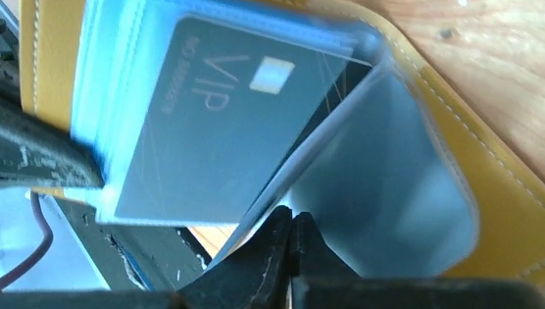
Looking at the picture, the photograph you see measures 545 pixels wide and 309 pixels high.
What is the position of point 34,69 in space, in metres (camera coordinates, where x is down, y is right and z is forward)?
(-0.020, -0.055, 0.104)

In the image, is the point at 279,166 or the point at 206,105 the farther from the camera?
the point at 279,166

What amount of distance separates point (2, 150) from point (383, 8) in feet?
0.370

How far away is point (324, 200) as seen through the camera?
0.139 metres

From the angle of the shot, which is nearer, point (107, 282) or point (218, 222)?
point (218, 222)

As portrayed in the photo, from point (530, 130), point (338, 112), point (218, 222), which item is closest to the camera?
point (530, 130)

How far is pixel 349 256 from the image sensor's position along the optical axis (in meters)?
0.137

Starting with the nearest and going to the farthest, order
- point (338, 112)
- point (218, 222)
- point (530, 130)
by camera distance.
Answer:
point (530, 130) → point (338, 112) → point (218, 222)

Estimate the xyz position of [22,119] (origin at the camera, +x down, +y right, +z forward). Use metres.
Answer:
(-0.009, -0.065, 0.116)

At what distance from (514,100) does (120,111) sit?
0.095 m

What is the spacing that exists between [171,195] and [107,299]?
9.7 cm

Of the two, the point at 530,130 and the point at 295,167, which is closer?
the point at 530,130

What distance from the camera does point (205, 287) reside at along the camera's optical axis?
7.8cm

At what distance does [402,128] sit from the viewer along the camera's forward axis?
0.115 metres

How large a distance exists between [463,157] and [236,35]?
0.064m

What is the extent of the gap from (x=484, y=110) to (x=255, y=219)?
0.079 meters

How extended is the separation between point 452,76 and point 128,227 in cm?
23.6

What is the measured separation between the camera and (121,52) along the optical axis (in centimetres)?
9.6

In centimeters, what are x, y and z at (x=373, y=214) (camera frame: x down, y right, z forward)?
(1.9, 3.2, 12.8)

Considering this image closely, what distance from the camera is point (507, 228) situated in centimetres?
10.0

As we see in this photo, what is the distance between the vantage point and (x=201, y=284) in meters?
0.081

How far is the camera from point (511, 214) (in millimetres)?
99

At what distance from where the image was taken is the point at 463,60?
10.1 cm
